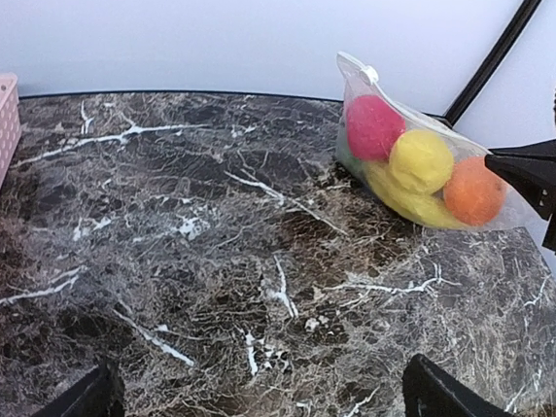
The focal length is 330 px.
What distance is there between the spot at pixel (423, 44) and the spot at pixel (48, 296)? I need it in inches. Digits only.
29.7

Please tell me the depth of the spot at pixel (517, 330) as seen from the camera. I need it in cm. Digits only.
41.2

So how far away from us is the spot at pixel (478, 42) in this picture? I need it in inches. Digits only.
25.1

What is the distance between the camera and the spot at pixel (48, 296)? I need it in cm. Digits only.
24.1

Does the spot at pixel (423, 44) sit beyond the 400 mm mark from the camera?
Yes.

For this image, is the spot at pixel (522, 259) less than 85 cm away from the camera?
Yes.

